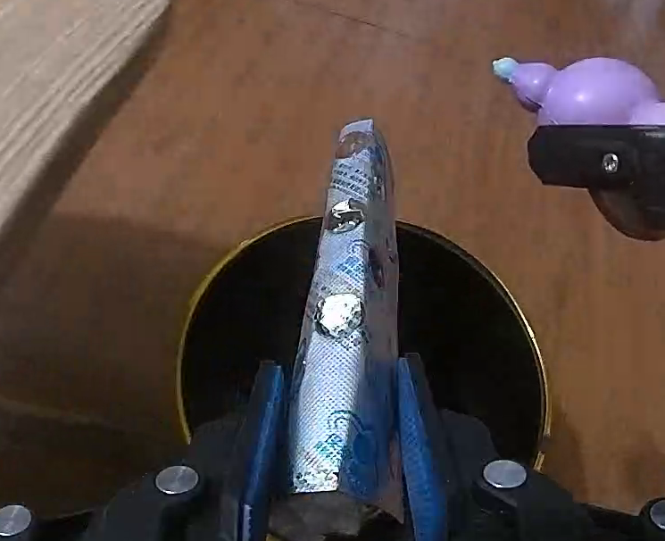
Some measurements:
Please give distance of the silver foil blister pack @ (345, 320) from the toy @ (591, 93).
=> Looks like 10.8 cm.
Work out how far the toy @ (591, 93) is from the camera's viewpoint.
=> Depth: 15.3 cm.
depth of the silver foil blister pack @ (345, 320)
=> 12.0 cm or so.
How far back from the lens is point (96, 193)?
=> 67.9 cm, roughly.
